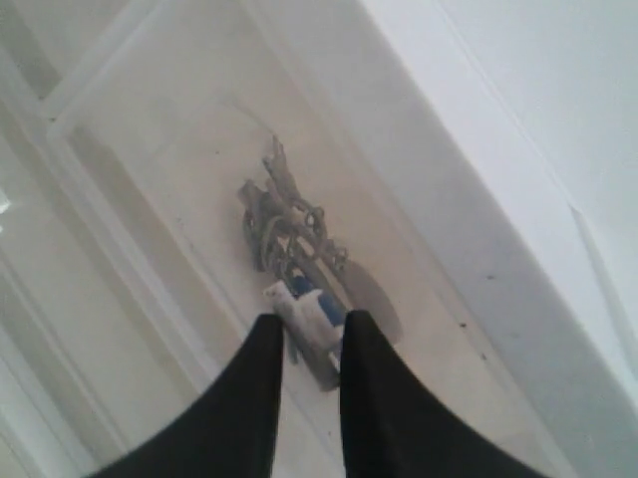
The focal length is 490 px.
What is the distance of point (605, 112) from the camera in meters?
0.313

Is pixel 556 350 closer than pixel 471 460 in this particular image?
No

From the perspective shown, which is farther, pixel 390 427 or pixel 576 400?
pixel 576 400

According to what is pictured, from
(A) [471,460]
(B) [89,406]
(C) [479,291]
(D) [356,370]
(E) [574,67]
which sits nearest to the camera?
(A) [471,460]

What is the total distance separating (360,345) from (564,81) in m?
0.290

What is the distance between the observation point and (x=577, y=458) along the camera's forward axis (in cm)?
11.6

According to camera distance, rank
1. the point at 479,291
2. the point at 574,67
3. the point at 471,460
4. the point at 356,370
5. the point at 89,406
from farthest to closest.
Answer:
the point at 574,67 > the point at 89,406 > the point at 479,291 > the point at 356,370 > the point at 471,460

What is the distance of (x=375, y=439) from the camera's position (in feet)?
0.232

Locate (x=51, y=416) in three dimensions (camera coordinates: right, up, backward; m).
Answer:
(-0.126, -0.094, -0.234)

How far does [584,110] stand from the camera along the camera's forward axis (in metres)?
0.317

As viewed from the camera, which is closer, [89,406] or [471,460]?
[471,460]

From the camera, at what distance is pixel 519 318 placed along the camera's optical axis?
0.108 meters

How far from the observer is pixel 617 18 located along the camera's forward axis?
0.298 m

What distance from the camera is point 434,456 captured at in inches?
2.47

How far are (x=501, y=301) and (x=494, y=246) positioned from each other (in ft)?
0.043

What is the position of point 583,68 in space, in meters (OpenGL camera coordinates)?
(0.167, 0.095, -0.311)

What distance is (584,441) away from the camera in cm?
11.3

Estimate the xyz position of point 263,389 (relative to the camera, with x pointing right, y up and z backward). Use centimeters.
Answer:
(-0.9, -2.9, -8.2)

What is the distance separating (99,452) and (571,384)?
0.221 m

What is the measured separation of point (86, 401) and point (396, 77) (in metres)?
0.226

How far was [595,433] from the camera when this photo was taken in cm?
11.0

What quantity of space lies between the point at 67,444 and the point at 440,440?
226 mm

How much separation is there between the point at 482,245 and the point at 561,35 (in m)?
0.265
